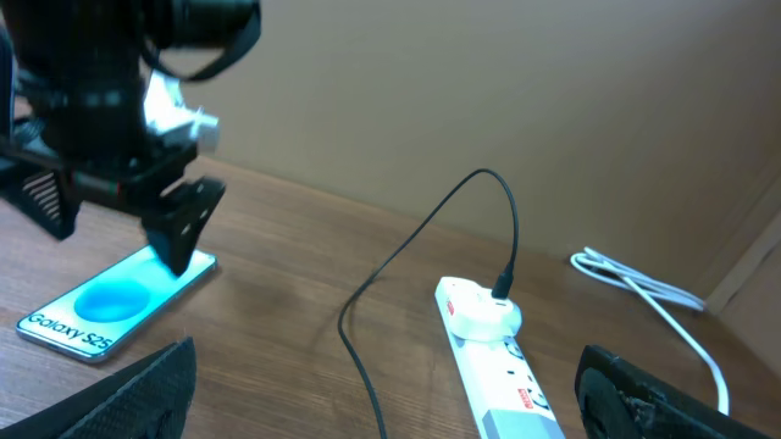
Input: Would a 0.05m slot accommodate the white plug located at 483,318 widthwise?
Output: no
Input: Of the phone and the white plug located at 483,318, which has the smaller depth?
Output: phone
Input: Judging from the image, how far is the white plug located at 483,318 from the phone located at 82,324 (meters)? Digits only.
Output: 0.321
